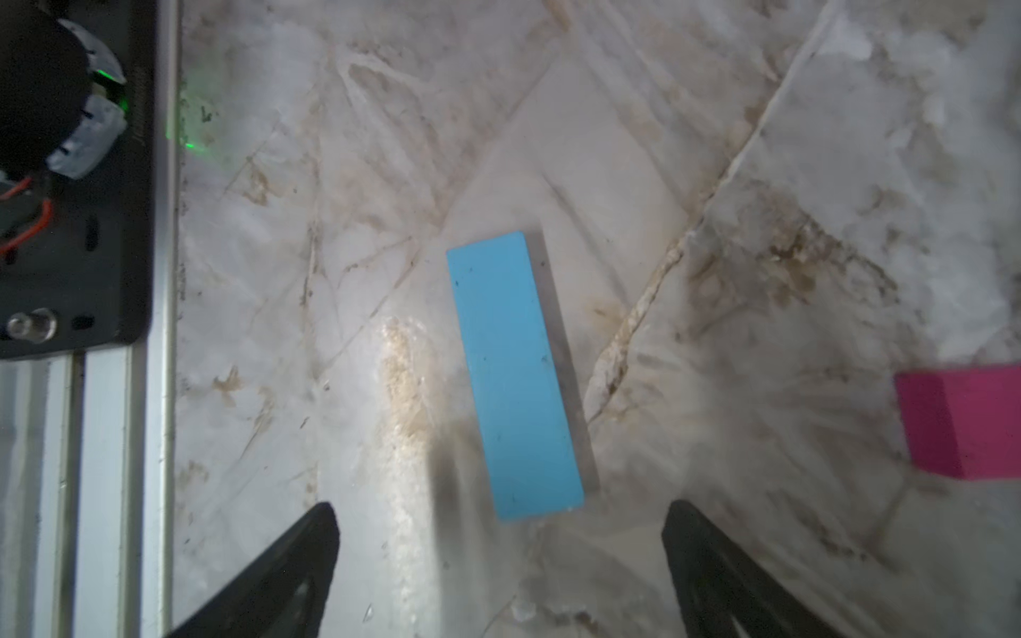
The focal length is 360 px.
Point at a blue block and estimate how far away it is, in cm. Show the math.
Position in the image: (516, 388)
Edges: (472, 386), (554, 367)
Size in the image = √((554 - 472)² + (386 - 367)²) = 84 px
Real size ≈ 2.8 cm
Depth = focal length × real size / size in the image = 360 × 2.8 / 84 = 12.0 cm
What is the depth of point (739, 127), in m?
0.133
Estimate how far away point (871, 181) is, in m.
0.126
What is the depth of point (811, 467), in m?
0.118
